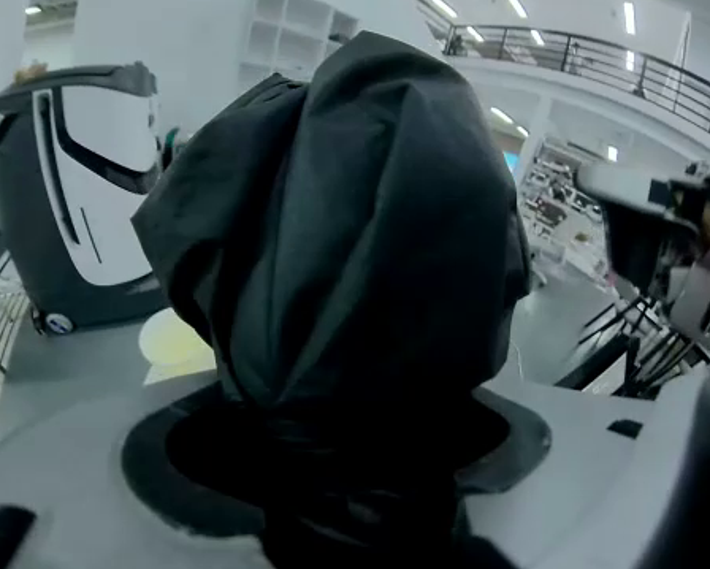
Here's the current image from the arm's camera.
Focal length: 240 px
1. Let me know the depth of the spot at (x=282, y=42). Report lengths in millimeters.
Its depth is about 1242 mm.
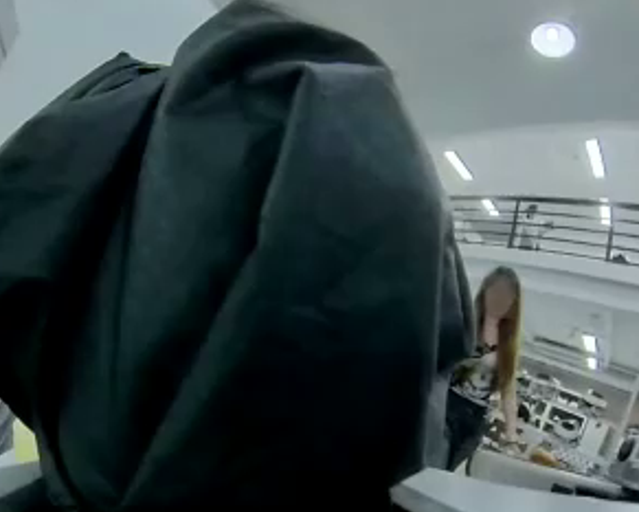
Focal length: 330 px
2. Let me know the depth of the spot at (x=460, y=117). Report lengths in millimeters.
Its depth is about 6617 mm.
